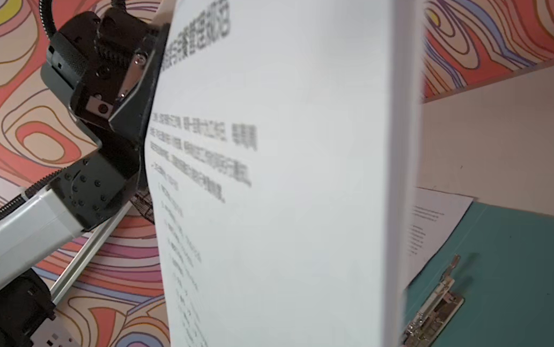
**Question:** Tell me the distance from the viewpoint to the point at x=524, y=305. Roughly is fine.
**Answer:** 32 cm.

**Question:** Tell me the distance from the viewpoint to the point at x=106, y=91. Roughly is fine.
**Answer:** 23 cm.

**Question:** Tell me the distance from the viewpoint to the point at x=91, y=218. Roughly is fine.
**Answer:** 33 cm.

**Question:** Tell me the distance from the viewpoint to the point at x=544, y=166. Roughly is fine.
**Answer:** 41 cm.

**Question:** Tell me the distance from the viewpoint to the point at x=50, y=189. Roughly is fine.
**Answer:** 32 cm.

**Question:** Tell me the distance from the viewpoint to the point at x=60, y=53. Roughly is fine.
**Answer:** 28 cm.

